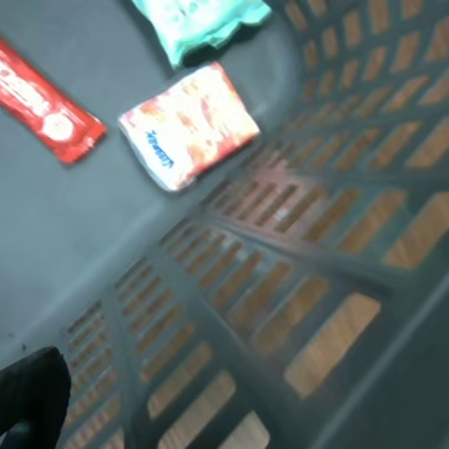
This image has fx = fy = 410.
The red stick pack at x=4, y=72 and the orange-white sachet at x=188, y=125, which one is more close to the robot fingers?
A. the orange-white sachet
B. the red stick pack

A.

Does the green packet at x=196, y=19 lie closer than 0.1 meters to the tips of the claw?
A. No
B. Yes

A.

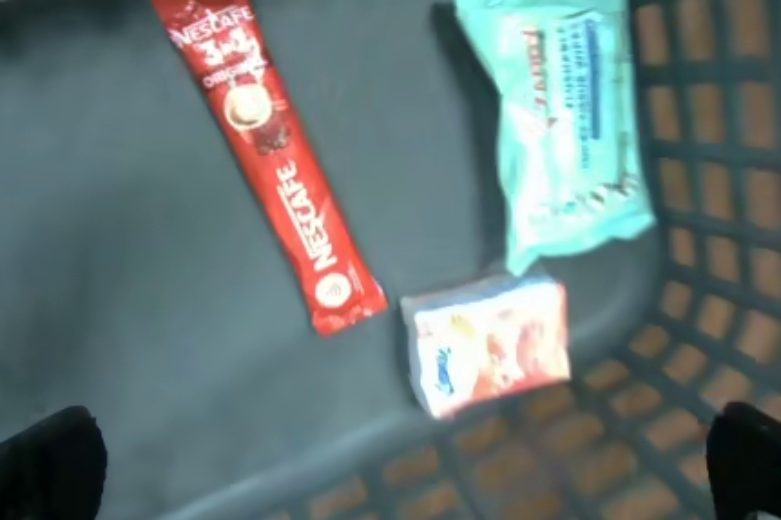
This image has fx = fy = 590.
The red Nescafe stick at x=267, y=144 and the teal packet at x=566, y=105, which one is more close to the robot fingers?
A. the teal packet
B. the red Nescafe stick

B.

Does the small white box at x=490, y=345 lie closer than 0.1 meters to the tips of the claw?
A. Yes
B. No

B.

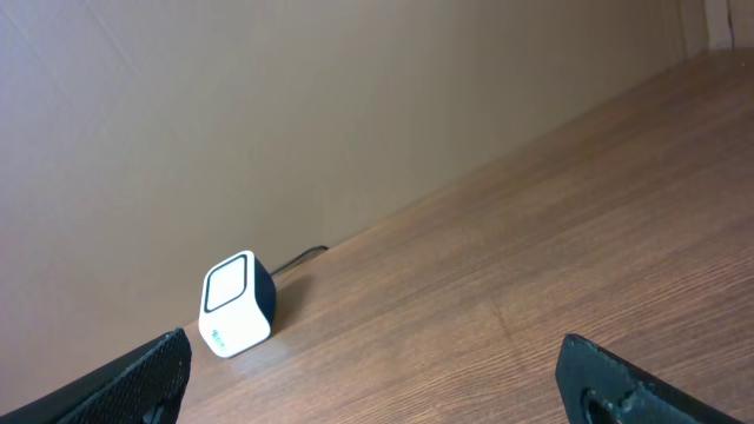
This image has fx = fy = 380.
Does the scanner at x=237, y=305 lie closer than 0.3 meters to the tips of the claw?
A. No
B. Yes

A.

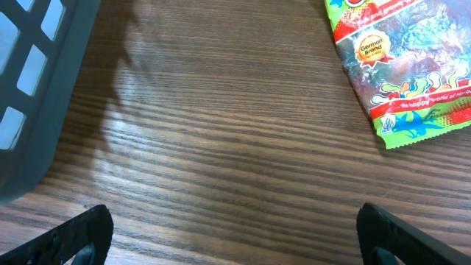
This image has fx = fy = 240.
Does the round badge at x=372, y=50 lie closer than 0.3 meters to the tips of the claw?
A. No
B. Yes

B.

